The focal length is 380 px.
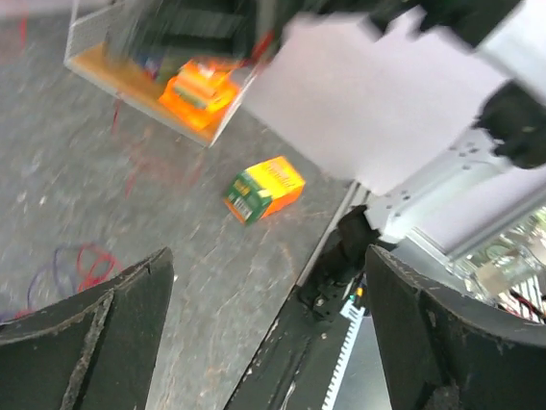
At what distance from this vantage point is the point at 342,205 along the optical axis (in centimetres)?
81.7

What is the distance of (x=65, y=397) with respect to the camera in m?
0.071

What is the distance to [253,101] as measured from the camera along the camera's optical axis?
880 mm

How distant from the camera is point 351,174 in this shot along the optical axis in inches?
35.68

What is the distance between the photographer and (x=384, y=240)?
55.0 cm

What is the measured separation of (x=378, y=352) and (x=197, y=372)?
0.309 meters

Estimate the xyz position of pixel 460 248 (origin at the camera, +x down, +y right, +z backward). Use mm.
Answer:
(104, 449, -895)

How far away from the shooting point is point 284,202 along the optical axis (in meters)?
0.688

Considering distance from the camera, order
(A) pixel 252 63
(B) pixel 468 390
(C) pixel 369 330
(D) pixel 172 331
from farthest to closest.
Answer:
1. (C) pixel 369 330
2. (D) pixel 172 331
3. (A) pixel 252 63
4. (B) pixel 468 390

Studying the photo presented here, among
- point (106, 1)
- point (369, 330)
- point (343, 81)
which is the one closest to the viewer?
point (369, 330)

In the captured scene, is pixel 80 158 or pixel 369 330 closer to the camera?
pixel 80 158

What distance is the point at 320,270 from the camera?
64.8 cm

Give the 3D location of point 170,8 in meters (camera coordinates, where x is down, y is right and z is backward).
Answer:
(-0.111, -0.058, -0.211)

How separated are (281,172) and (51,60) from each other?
458mm

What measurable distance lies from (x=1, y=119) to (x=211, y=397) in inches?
19.27

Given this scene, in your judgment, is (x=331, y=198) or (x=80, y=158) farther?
(x=331, y=198)

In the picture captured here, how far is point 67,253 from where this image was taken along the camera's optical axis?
1.548 ft

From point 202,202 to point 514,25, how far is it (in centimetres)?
48.1

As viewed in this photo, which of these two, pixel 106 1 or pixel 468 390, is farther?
pixel 106 1

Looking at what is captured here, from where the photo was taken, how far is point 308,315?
0.591 meters

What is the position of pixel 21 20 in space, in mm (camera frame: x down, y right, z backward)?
(-342, -467, -692)

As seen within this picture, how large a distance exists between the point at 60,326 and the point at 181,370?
1.399 ft

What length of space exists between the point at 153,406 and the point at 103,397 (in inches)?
15.18
